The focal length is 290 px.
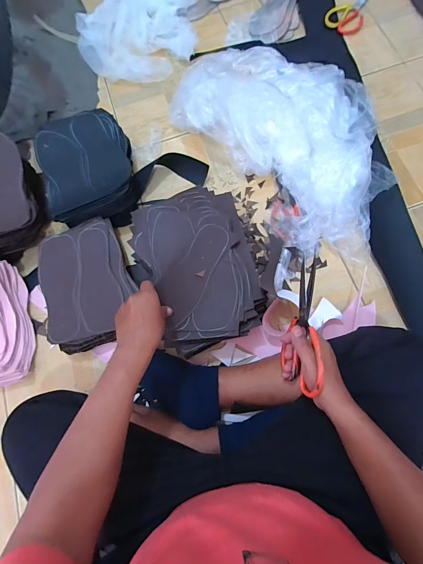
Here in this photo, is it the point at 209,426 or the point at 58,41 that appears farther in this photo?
the point at 58,41

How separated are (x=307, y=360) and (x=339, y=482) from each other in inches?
6.80

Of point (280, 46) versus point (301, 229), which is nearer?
point (301, 229)

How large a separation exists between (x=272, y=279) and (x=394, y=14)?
2.973 feet

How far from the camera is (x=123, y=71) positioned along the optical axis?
830 mm

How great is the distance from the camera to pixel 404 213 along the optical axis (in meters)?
0.658

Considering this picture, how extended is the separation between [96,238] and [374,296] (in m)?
0.623

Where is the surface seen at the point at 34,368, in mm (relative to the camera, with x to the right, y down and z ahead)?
(-382, 188, 629)

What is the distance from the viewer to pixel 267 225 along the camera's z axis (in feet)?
2.250

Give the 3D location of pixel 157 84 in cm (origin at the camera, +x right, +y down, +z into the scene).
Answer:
(-15.3, -56.1, 82.4)

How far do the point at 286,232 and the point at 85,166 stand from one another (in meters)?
0.488

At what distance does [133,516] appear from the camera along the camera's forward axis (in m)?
0.436

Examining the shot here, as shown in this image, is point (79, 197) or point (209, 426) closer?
point (209, 426)

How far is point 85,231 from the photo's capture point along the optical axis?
64.3 centimetres

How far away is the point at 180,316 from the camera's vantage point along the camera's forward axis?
0.547 m

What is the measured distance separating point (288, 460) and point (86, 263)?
0.536m

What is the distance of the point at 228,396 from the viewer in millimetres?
535

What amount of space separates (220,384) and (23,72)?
1.000 m

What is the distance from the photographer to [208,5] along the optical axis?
34.98 inches

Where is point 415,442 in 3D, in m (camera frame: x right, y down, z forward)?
(0.308, 0.242, 0.439)

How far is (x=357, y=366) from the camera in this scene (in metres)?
0.477

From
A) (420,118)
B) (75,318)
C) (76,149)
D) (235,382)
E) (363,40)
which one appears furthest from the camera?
(363,40)

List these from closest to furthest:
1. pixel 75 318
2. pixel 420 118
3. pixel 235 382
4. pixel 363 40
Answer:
pixel 235 382
pixel 75 318
pixel 420 118
pixel 363 40
